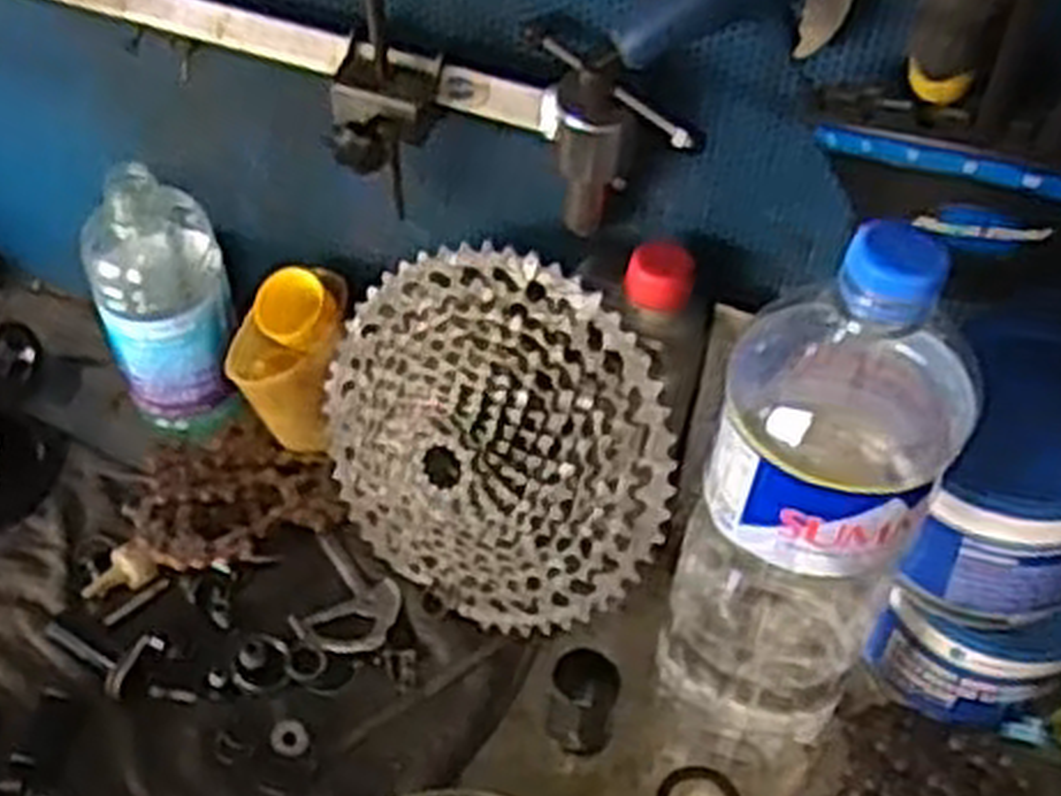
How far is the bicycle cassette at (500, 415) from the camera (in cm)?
65.5
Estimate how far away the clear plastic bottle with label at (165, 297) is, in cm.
74.6
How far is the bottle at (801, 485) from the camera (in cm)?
55.0
